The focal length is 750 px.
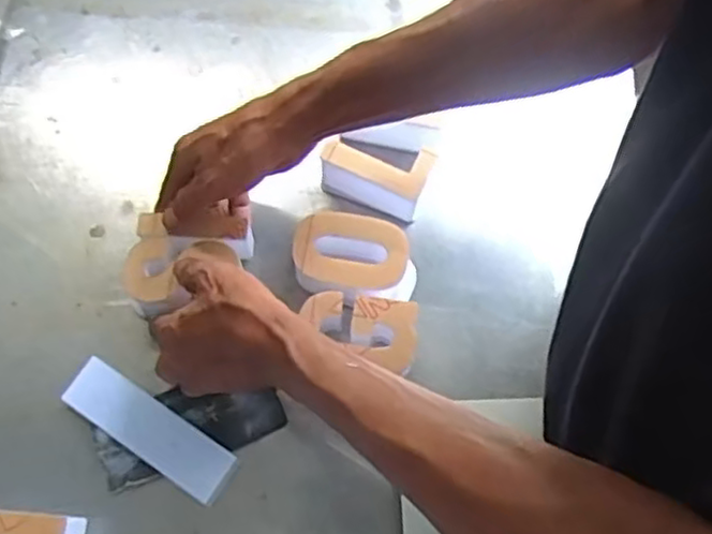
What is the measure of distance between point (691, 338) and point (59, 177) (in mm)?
499

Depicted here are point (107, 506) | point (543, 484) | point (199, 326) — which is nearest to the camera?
point (543, 484)

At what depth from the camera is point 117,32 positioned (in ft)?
2.186

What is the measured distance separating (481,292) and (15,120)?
41.6cm

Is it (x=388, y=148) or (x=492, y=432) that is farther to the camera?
(x=388, y=148)

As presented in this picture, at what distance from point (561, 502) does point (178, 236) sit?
0.340 metres

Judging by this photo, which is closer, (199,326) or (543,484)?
(543,484)

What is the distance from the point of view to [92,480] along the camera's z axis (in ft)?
1.751

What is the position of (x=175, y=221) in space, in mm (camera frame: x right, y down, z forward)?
(-134, -34, 551)

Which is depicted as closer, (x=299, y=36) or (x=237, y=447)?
(x=237, y=447)

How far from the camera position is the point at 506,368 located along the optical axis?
0.583 m

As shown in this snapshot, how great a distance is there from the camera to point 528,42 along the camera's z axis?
440 mm

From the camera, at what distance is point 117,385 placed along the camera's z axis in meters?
0.551

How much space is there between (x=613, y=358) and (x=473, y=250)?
246 mm

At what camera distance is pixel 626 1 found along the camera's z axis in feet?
1.370

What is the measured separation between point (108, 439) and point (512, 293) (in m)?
0.326

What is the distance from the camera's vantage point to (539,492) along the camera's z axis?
336mm

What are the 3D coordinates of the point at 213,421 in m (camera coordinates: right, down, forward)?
(-0.105, 0.114, 0.551)

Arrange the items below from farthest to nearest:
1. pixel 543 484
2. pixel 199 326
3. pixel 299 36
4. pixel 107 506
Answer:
pixel 299 36
pixel 107 506
pixel 199 326
pixel 543 484

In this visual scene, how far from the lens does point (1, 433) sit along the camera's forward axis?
547 millimetres

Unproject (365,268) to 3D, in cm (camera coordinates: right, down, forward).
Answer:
(0.7, 0.1, 55.5)

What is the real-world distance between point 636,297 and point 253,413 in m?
0.300

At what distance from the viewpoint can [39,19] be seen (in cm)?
66.9
